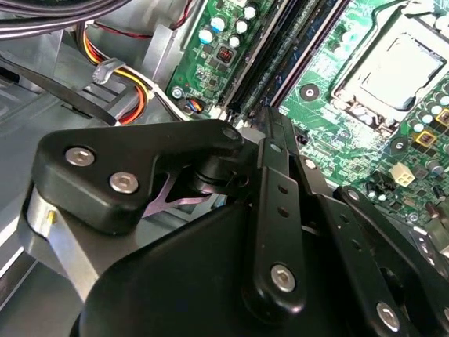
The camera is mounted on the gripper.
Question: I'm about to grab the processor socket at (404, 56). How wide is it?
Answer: about 5.3 centimeters

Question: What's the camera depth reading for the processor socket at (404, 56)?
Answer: about 17.9 centimeters

